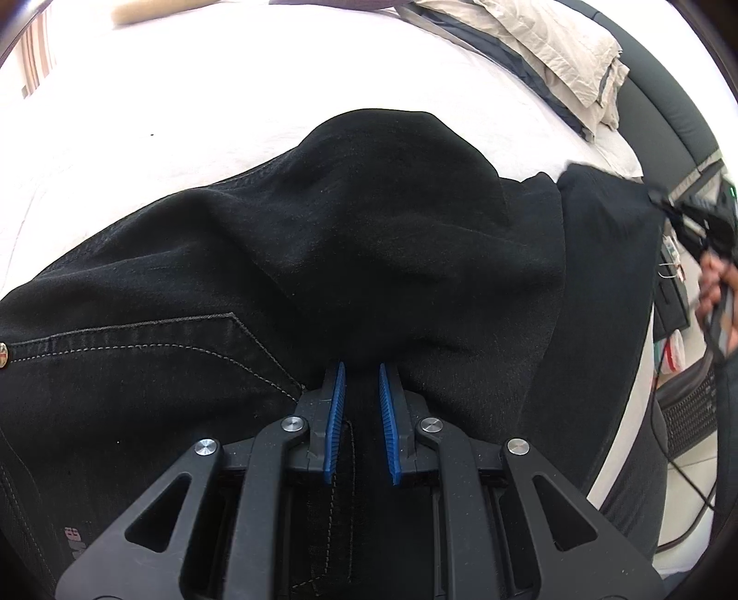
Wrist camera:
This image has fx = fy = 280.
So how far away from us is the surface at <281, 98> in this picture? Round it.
7 inches.
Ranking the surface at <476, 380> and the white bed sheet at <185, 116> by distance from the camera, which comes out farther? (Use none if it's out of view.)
The white bed sheet at <185, 116>.
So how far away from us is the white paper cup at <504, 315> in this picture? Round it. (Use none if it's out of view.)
none
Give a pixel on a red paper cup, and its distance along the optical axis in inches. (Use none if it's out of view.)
none
